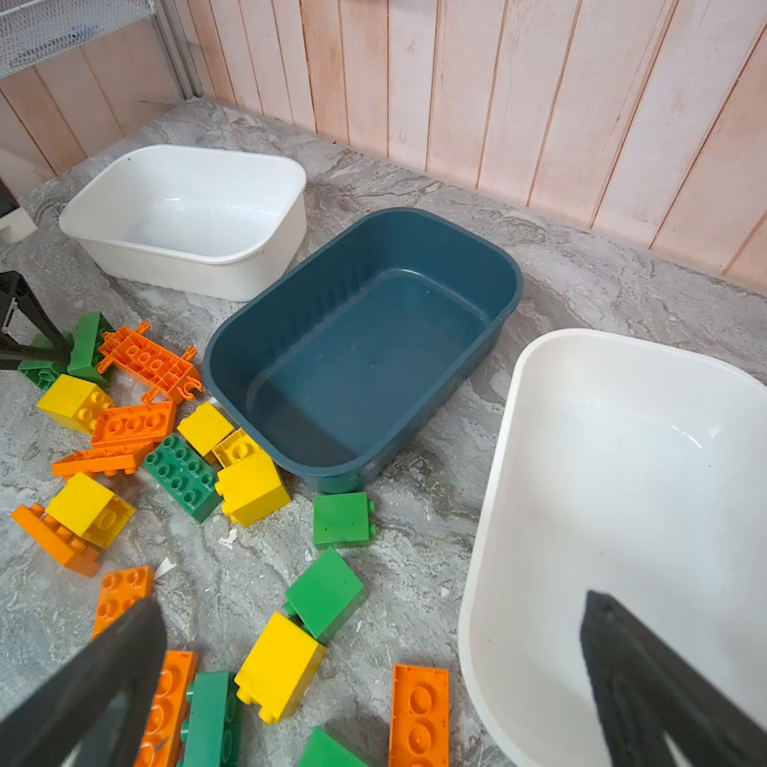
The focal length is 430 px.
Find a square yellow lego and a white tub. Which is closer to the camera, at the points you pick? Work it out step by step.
Square yellow lego: at (277, 672), depth ≈ 23.8 cm
White tub: at (187, 219), depth ≈ 52.9 cm
Depths: 23.8 < 52.9
Closer: square yellow lego
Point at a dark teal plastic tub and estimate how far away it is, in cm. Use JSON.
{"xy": [340, 358], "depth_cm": 38.8}
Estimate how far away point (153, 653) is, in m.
0.088
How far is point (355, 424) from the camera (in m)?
0.350
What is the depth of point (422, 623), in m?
0.272
